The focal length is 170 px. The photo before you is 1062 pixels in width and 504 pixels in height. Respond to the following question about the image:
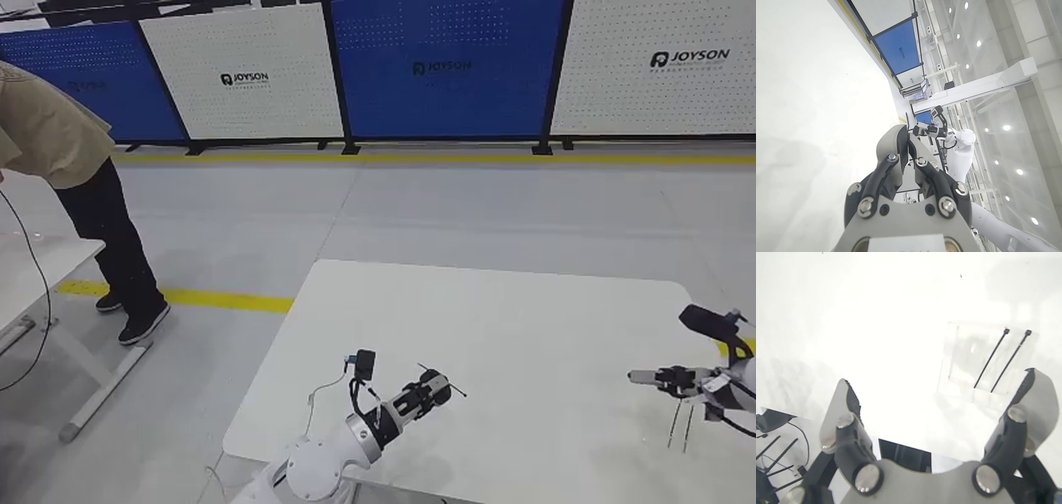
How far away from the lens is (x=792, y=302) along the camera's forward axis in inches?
14.02

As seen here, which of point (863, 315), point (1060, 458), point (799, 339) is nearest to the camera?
point (1060, 458)

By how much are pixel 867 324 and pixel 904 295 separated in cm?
8.7

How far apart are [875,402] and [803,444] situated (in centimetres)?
255.7

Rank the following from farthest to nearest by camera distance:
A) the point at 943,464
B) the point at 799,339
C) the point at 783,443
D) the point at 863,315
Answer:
the point at 783,443 > the point at 943,464 > the point at 799,339 > the point at 863,315

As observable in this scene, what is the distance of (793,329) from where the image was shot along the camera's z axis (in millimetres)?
385

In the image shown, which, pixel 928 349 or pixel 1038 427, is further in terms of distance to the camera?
pixel 928 349

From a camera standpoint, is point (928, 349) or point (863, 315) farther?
point (863, 315)

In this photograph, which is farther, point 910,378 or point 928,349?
point 910,378

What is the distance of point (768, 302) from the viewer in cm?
39.4

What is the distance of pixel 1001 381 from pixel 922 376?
0.12 metres

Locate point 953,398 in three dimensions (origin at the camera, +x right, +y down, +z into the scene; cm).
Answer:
(7.3, 3.2, 23.9)

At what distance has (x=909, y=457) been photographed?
0.86 meters

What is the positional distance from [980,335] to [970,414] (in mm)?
119

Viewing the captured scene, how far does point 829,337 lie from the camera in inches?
13.28

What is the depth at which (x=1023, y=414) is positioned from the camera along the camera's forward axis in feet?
0.20

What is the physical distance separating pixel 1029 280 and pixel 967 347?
0.10 meters

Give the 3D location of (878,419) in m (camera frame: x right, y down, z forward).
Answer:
(-0.058, 0.086, 0.340)

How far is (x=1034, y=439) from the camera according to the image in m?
0.06

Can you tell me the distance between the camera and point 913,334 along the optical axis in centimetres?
24.0

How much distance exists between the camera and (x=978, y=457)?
0.811 ft

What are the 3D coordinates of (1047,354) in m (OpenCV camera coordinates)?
(0.163, -0.027, 0.158)

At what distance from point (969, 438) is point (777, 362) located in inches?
20.02
